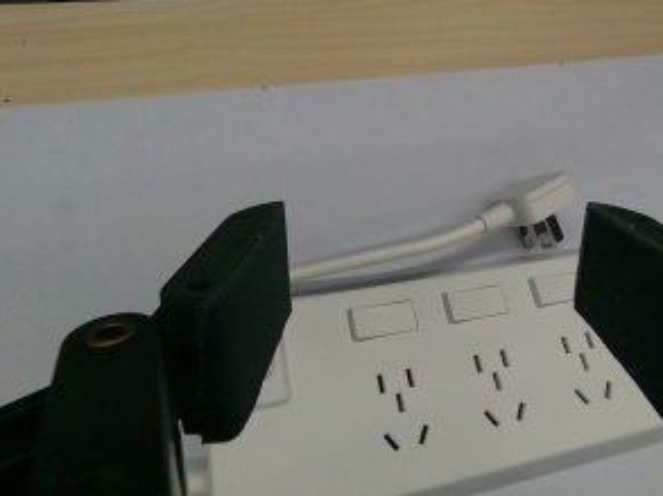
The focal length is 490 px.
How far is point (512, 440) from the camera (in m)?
0.20
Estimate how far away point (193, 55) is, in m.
0.31
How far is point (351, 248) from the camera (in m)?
0.25
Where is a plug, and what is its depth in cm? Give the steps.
Position in the image: (535, 195)
Edges: (514, 226), (572, 191)
Size in the image = √((572 − 514)² + (226 − 191)²) = 68 px
True size ≈ 3.5 cm
Distance = focal length × true size ÷ size in the image = 490 × 3.5 ÷ 68 = 25.2 cm
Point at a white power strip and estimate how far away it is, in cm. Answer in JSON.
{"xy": [449, 388], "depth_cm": 21.0}
